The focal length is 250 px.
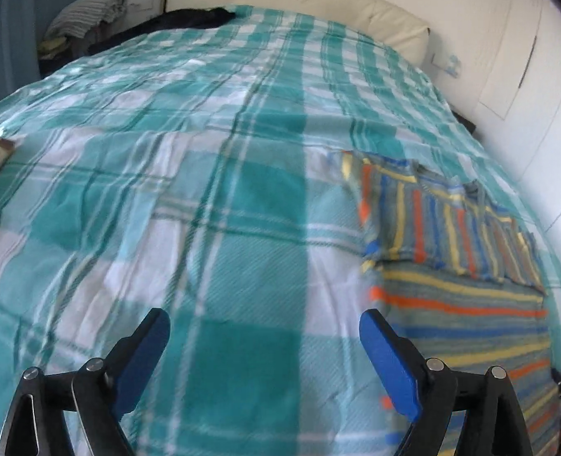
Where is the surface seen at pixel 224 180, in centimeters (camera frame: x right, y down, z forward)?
(-5.1, -4.4, 22.8)

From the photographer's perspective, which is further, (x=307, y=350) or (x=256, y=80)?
(x=256, y=80)

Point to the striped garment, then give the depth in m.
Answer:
(456, 281), 0.211 m

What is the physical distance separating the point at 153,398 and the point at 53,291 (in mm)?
106

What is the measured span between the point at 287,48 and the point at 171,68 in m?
0.640

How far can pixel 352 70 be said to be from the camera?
2.738 ft

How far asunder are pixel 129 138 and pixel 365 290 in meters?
0.278

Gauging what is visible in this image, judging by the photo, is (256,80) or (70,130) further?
(256,80)

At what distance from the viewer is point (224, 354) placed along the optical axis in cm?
13.6

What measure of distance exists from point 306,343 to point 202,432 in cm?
8.7

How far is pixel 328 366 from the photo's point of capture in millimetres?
145

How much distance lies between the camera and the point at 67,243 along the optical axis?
152 millimetres

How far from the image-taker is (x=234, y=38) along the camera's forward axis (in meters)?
0.917

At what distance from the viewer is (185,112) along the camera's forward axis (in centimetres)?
31.5

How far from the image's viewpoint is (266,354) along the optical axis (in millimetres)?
142

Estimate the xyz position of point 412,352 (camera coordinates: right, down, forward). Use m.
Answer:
(0.048, 0.043, 0.073)

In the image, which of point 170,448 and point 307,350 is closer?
point 170,448

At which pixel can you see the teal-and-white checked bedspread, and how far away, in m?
[192, 198], 0.208 m

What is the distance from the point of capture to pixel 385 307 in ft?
0.558
